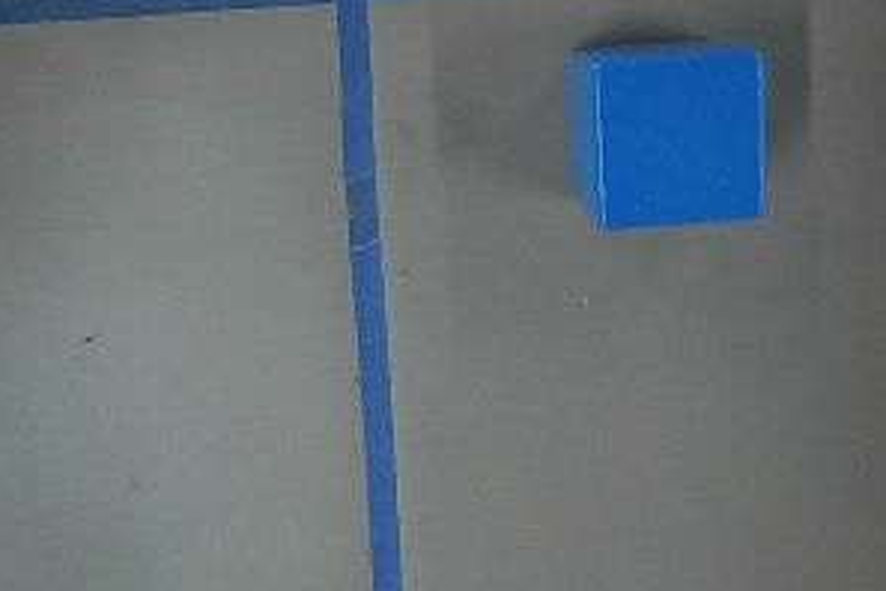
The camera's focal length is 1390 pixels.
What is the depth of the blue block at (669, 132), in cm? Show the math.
Real size ≈ 5.2 cm
Opposite edges: (666, 46), (673, 225)
Apparent size = sqrt((673 - 666)^2 + (225 - 46)^2) = 179 px
Distance from the camera = focal length * real size / apparent size = 1390 * 5.2 / 179 = 40.4 cm
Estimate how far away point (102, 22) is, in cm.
43.9
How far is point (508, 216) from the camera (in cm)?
45.1
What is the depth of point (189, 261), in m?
0.453
